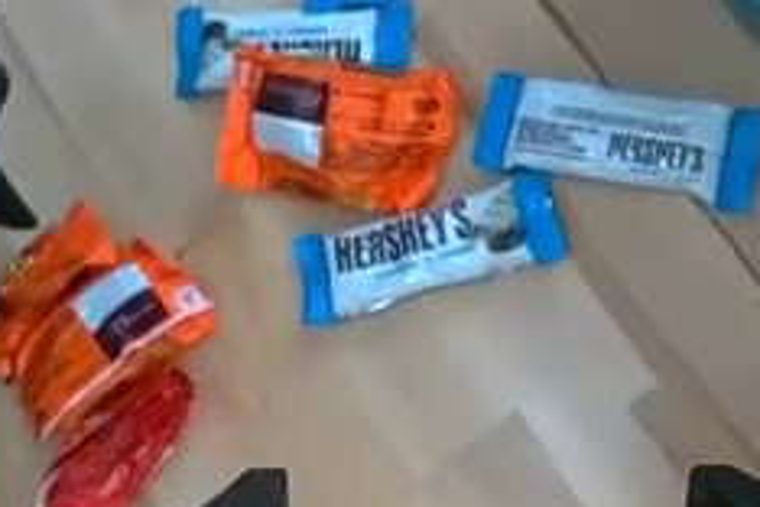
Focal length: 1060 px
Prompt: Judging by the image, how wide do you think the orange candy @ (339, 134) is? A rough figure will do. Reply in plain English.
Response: The orange candy @ (339, 134) is approximately 47 mm in width.

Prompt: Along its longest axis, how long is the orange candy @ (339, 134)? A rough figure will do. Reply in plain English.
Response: Tip to tip, the orange candy @ (339, 134) measures about 86 mm.

